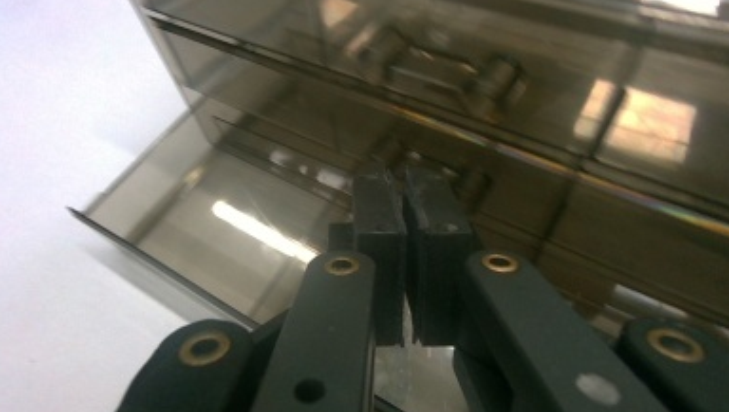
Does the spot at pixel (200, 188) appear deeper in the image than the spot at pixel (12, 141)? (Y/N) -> N
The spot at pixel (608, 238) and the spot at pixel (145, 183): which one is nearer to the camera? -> spot at pixel (608, 238)
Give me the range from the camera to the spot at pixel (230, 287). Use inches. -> 6.2
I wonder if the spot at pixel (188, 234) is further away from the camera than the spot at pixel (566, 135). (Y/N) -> Y
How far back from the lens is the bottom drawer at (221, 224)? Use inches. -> 6.8
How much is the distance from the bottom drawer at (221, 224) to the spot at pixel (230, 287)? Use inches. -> 1.2
